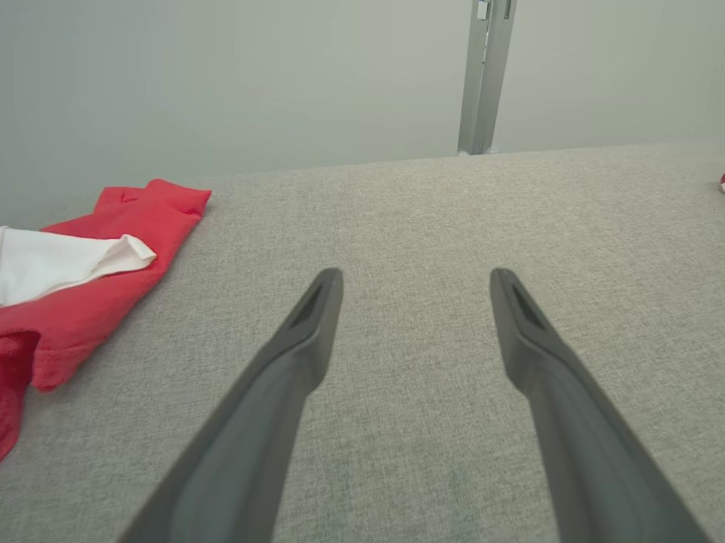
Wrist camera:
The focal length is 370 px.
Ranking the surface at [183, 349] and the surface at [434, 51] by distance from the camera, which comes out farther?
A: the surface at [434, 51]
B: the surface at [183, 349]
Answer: A
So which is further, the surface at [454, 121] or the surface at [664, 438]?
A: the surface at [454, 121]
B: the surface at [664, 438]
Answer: A
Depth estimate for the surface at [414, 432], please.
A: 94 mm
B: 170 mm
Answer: B
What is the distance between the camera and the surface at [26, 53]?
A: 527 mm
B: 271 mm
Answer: A
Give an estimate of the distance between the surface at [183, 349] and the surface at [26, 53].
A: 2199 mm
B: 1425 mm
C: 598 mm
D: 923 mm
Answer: C
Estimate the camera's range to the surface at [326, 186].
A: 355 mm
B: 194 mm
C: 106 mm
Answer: A
